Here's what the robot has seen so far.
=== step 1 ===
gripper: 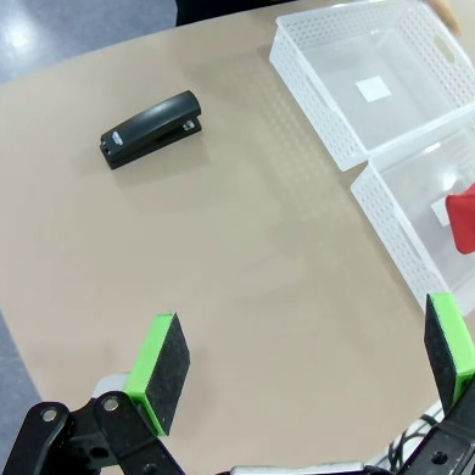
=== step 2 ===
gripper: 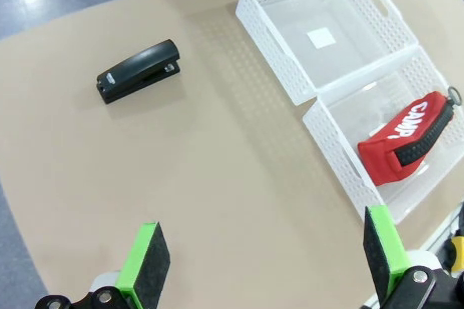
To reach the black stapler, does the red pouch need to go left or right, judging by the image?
Left
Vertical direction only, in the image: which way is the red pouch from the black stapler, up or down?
Down
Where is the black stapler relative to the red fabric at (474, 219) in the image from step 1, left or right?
Left
